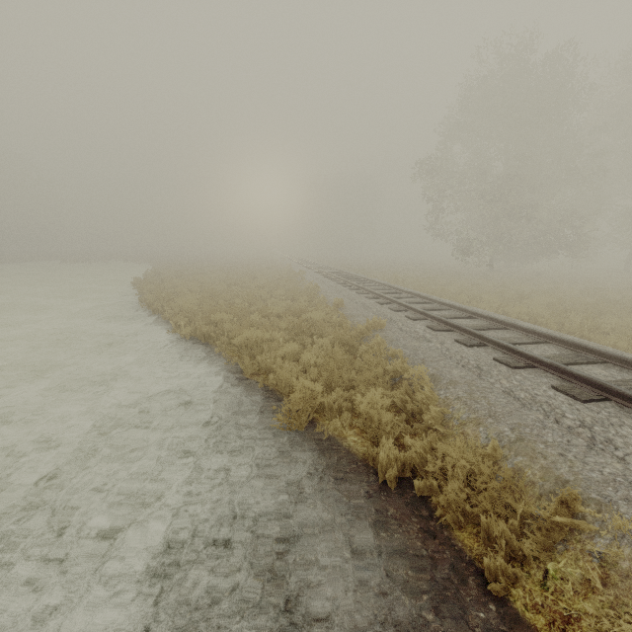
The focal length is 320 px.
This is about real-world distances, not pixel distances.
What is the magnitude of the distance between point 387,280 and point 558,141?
20.5m

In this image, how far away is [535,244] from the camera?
27766 millimetres

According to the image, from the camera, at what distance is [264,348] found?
313 inches

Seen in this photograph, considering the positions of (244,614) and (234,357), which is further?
(234,357)

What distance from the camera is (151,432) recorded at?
16.5 ft

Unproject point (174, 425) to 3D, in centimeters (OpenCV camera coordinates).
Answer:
(-233, 179, 519)

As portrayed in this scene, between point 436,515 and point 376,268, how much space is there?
31902 millimetres

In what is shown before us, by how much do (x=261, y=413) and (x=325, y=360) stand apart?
1.83 meters

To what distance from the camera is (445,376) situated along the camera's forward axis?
5.55 meters

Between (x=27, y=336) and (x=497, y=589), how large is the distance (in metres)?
13.5

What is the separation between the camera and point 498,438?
3898 millimetres

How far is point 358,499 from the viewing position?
3.59 m

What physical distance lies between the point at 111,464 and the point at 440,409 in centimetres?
469

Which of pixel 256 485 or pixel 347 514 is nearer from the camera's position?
pixel 347 514

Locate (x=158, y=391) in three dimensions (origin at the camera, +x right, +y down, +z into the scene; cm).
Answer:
(-315, 151, 632)

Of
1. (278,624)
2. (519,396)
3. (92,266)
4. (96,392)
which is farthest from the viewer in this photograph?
(92,266)

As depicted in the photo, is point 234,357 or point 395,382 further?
point 234,357

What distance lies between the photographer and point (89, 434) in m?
5.02

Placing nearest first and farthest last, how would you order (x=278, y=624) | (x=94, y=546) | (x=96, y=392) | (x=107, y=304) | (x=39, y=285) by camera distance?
(x=278, y=624) < (x=94, y=546) < (x=96, y=392) < (x=107, y=304) < (x=39, y=285)

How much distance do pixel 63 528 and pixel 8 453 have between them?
7.24ft

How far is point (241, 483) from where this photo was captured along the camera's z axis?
391 cm

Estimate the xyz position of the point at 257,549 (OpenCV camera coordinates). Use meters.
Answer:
(-0.57, 2.27, 3.07)
